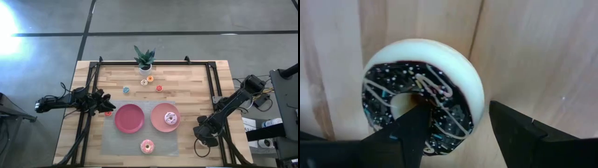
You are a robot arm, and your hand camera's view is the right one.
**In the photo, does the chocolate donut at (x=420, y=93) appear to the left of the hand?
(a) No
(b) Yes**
b

